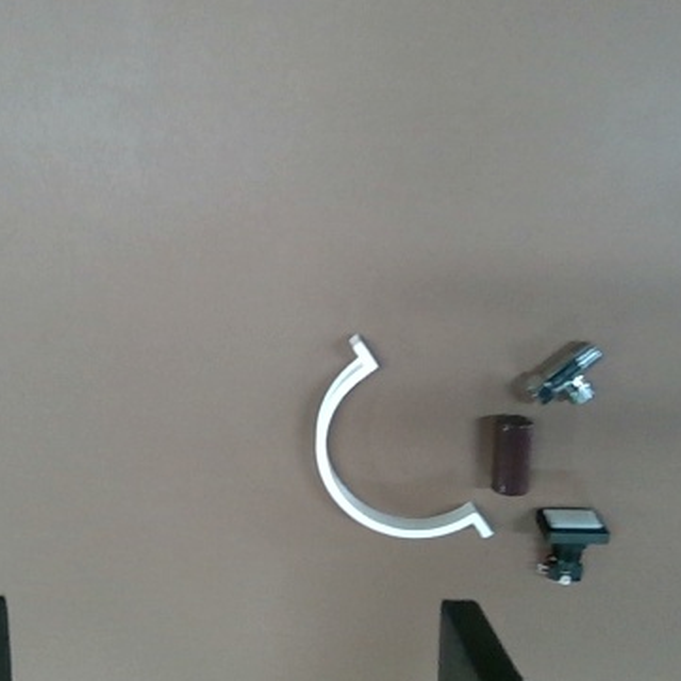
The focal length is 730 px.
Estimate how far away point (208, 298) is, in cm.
59.2
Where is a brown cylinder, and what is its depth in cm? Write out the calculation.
Pixel: (514, 431)
Edge pixels: (509, 495), (514, 416)
Span in the image = sqrt((514 - 509)^2 + (495 - 416)^2) = 79 px
Physical span ≈ 6.5 cm
Depth = focal length * physical span / span in the image = 730 * 6.5 / 79 = 60.1 cm
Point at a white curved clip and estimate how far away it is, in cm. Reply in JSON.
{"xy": [408, 527], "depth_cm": 60.8}
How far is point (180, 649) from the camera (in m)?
0.668
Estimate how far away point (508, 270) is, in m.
0.574
